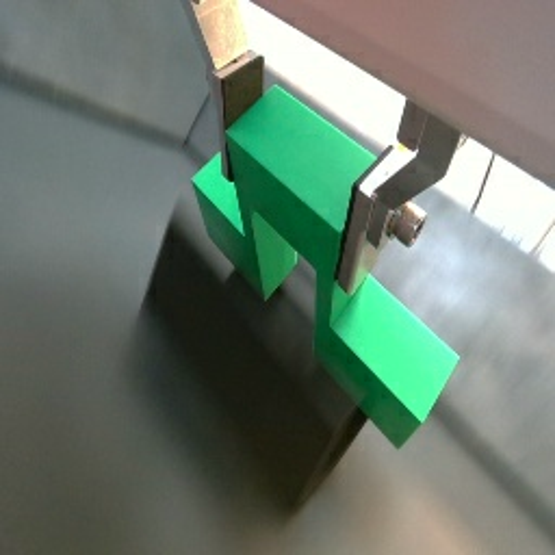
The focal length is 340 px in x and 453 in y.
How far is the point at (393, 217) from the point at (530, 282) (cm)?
35.6 centimetres.
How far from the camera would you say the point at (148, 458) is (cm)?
13.3 centimetres.
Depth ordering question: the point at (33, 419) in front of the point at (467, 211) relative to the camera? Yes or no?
Yes.
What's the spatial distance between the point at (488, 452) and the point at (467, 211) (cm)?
21.4 centimetres.
